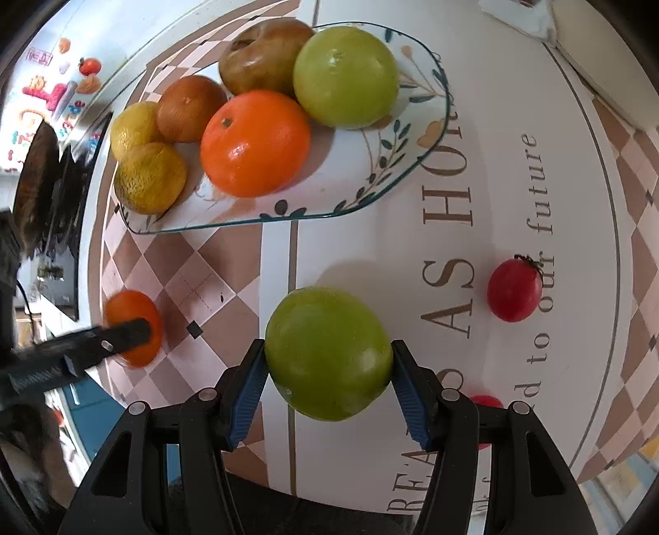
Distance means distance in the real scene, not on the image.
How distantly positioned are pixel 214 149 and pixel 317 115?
2.12 inches

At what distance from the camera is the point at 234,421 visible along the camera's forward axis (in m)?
0.064

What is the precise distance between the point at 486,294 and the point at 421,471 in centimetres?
12.0

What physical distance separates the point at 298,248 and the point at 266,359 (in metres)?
0.070

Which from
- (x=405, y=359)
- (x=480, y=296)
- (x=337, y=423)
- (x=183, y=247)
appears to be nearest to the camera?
(x=405, y=359)

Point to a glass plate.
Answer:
(416, 148)

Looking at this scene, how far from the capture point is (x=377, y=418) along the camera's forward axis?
133 mm

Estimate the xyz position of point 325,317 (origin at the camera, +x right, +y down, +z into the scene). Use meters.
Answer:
(-0.001, 0.014, 0.093)

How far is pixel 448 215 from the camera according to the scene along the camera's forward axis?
0.124 metres

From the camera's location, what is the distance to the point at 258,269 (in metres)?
0.156

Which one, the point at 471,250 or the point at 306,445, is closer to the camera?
the point at 471,250

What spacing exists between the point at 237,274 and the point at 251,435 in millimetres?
122

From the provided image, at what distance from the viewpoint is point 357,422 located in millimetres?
137

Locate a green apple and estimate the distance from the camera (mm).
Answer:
(346, 76), 84 mm

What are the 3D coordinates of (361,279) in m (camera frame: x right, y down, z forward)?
(0.018, 0.000, 0.138)

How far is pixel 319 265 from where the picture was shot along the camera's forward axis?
14.5cm

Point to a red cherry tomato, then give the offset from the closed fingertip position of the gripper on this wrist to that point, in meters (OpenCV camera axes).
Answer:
(514, 290), offset (0.084, -0.031, -0.036)

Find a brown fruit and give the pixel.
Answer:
(263, 55)

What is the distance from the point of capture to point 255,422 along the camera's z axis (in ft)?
0.519

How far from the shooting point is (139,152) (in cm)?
12.0

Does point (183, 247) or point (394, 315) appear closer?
point (394, 315)
